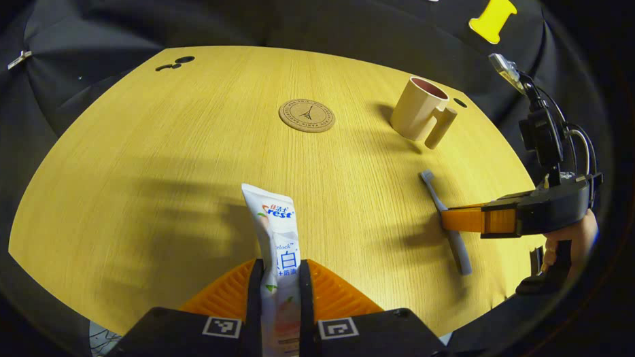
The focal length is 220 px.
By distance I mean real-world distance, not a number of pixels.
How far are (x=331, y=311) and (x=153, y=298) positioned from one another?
0.540ft

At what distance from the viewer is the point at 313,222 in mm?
221

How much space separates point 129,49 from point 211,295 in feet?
2.374

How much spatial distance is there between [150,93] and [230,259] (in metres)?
0.370

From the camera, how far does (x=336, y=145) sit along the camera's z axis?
302mm

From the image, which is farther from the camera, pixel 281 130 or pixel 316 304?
pixel 281 130

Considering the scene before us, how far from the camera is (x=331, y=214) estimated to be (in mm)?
232

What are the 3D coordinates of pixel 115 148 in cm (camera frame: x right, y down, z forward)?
(-27.5, -4.4, 20.1)

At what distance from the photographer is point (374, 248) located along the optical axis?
0.218 meters

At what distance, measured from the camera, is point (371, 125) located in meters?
0.355

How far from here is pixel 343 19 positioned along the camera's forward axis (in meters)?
0.430

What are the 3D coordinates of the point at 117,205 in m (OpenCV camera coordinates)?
(-0.216, 0.038, 0.163)

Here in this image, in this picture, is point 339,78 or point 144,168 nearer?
point 144,168

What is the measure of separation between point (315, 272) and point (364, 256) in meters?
0.100

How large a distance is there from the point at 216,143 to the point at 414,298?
32.0cm

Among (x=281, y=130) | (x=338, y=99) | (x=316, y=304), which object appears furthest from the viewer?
(x=338, y=99)

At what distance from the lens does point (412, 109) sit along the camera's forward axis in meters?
0.312

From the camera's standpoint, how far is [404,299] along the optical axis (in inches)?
7.34

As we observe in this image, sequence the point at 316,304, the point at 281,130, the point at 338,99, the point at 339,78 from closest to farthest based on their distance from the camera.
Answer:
the point at 316,304 < the point at 281,130 < the point at 338,99 < the point at 339,78

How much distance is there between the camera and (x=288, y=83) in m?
0.387

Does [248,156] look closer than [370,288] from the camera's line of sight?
No

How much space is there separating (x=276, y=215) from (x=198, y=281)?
0.107 m

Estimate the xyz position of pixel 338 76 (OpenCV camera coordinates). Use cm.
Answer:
(5.6, -26.6, 45.4)
